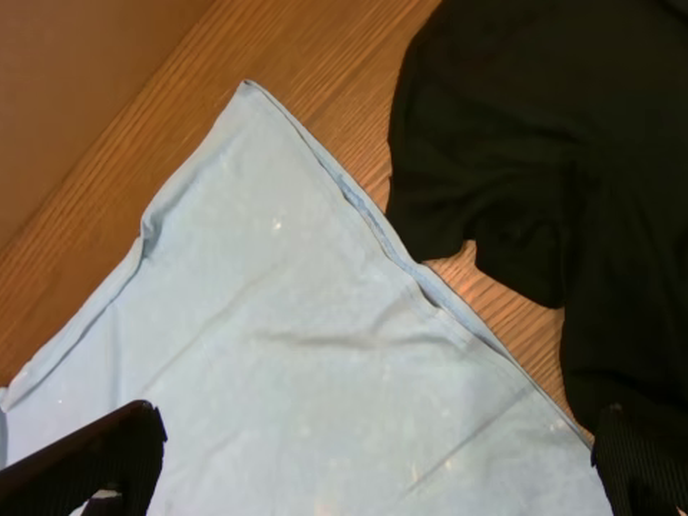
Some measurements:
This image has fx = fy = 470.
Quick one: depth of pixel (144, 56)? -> It's about 47.2 cm away.
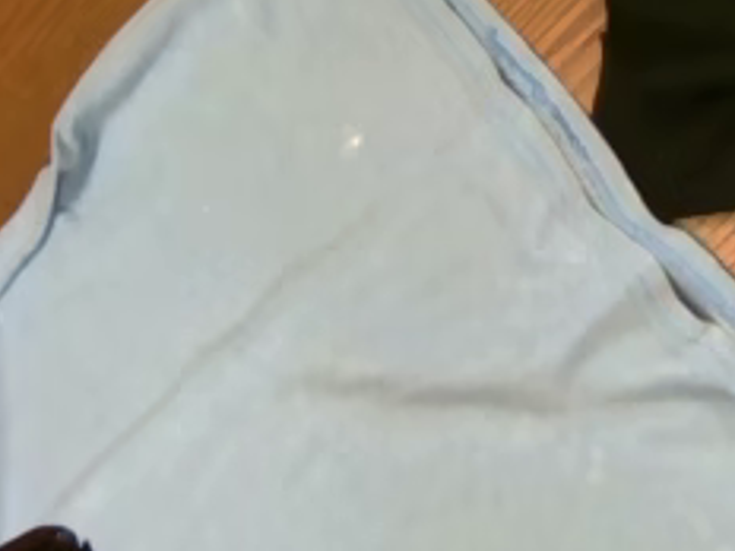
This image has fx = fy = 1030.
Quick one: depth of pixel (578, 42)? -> It's about 39.6 cm away.
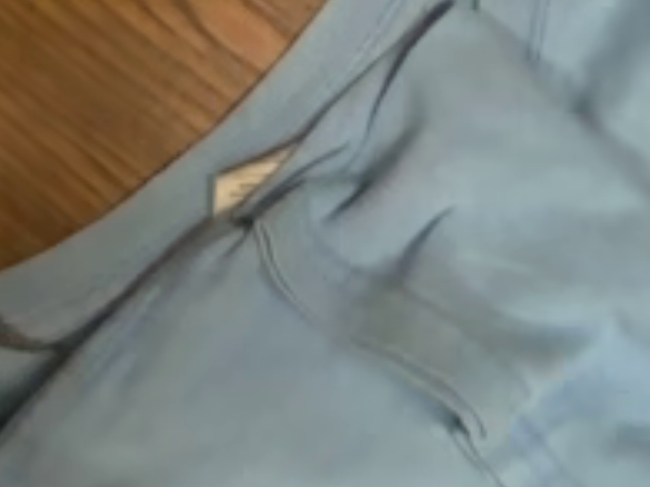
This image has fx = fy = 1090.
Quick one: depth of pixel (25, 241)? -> It's about 27.0 cm away.
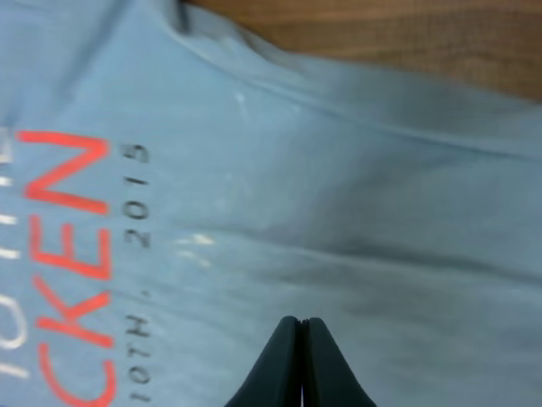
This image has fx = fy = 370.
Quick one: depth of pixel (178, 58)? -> It's about 18.9 cm away.
